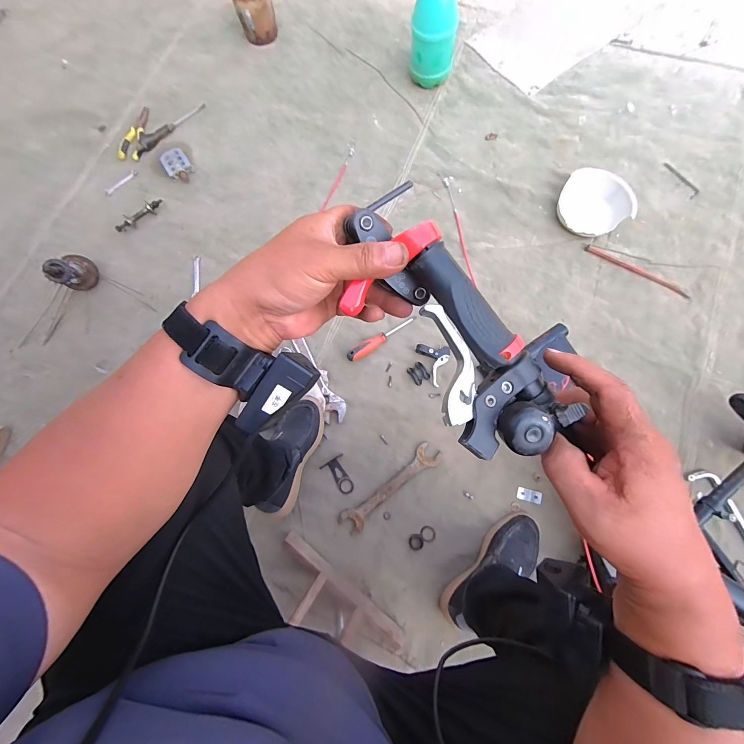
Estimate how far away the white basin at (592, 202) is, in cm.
87.2
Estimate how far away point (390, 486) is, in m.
0.759
